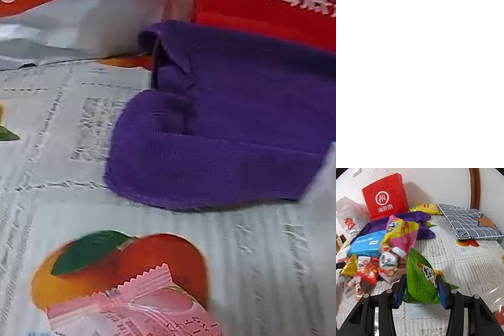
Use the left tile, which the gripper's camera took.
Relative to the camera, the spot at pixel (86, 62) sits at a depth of 0.323 m.
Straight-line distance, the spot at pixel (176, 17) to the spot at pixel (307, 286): 0.378 m.
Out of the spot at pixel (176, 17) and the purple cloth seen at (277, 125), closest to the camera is the purple cloth seen at (277, 125).
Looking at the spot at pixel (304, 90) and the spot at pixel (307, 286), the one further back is the spot at pixel (304, 90).
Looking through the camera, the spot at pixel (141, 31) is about 0.316 m away.
